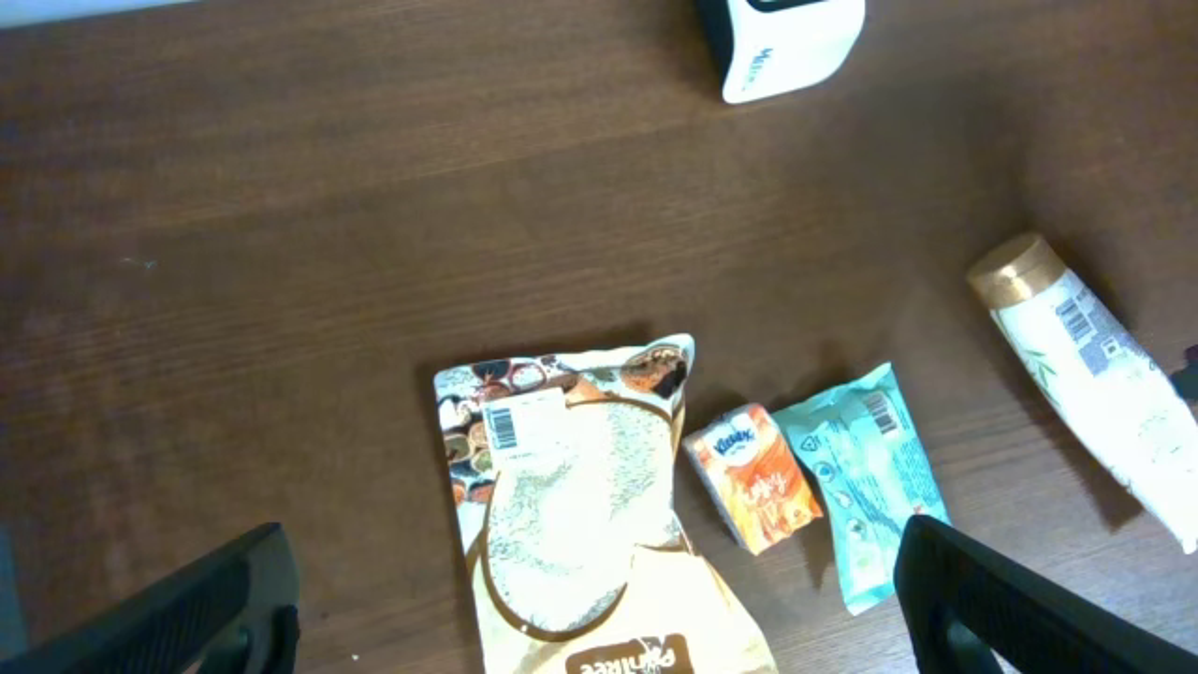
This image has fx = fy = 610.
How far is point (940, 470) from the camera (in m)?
0.390
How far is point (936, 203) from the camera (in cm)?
42.2
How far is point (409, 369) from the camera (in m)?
0.368
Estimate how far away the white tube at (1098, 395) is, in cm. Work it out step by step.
True size ≈ 7.0 cm
Endpoints: (1067, 422), (1147, 354)
Size in pixels = sqrt((1147 - 1067)^2 + (422 - 354)^2) = 105 px
Depth = focal length * true size / size in pixels = 610 * 7.0 / 105 = 40.7 cm
